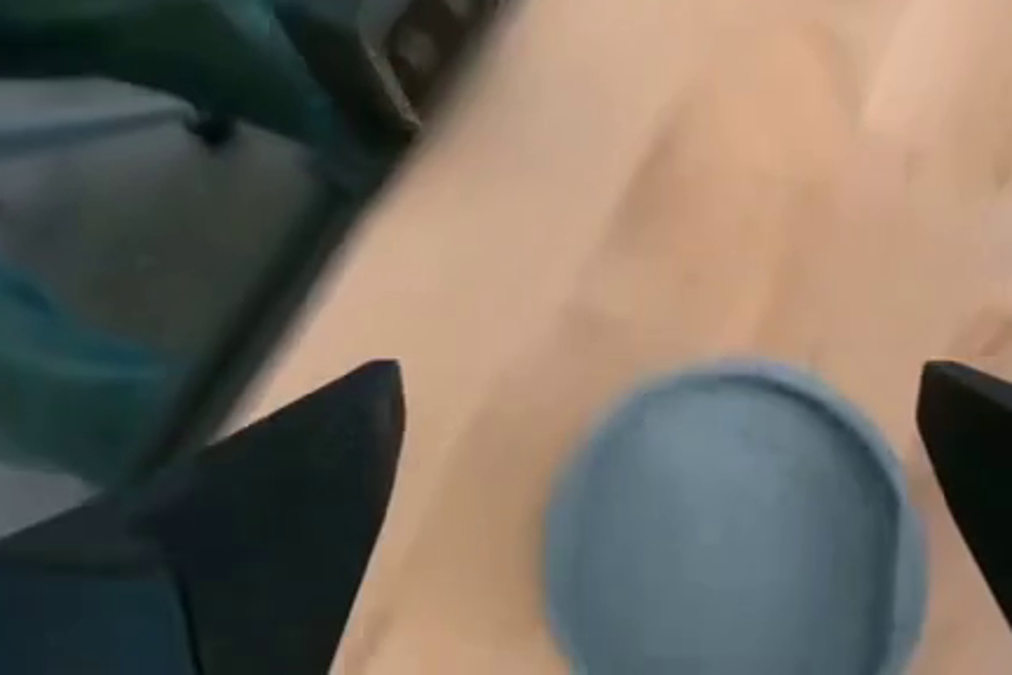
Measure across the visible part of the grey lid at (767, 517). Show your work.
Physical span ≈ 6.0 cm
Opposite edges: (549, 517), (914, 517)
Span in the image = 914 − 549 = 365 px
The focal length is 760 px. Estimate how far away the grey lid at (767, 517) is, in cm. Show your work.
Distance from the camera = focal length × physical span / span in the image = 760 × 6.0 / 365 = 12.5 cm
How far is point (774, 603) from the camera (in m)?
0.121
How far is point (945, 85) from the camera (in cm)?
21.4
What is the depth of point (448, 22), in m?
0.186
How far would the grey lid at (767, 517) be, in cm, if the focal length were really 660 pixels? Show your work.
Distance from the camera = focal length × physical span / span in the image = 660 × 6.0 / 365 = 10.8 cm
